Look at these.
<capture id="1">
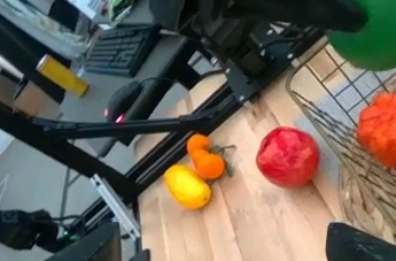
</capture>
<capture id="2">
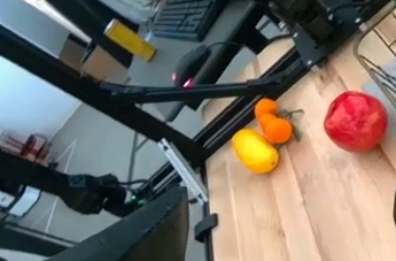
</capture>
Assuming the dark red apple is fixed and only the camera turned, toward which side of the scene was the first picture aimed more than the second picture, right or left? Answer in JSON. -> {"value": "right"}
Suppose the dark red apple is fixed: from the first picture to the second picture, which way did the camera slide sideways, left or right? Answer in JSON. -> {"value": "left"}
